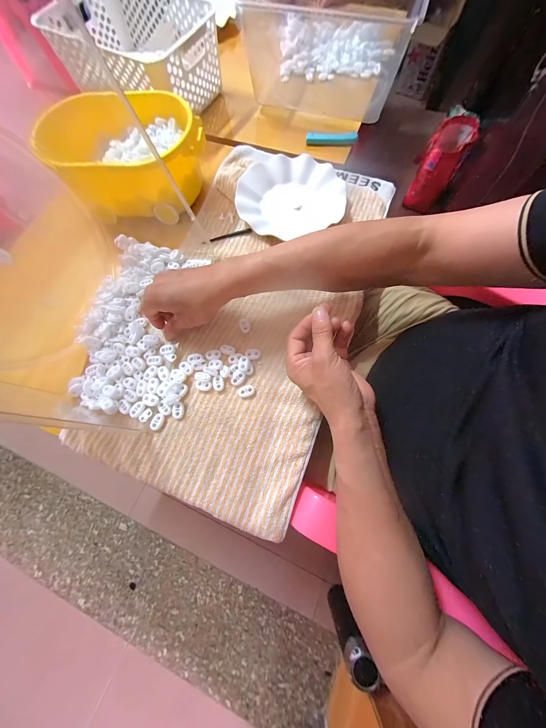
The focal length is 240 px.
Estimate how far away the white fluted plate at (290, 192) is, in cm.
42.7
